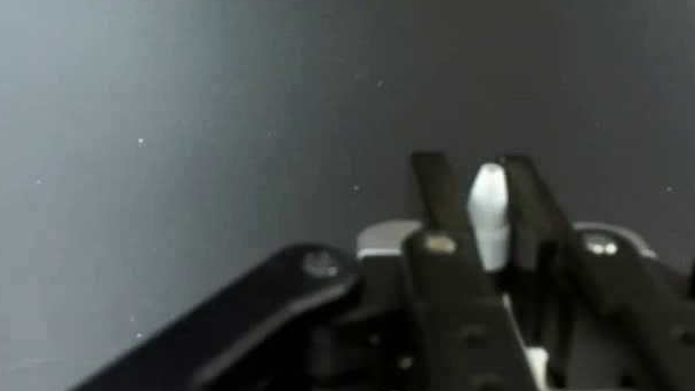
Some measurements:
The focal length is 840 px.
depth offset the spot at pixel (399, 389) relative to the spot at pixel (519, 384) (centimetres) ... 3.6
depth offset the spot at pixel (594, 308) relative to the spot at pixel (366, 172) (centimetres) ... -14.9
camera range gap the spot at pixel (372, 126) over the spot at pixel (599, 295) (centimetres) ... 15.1
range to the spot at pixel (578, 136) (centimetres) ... 27.3
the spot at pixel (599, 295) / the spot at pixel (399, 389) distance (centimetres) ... 3.3
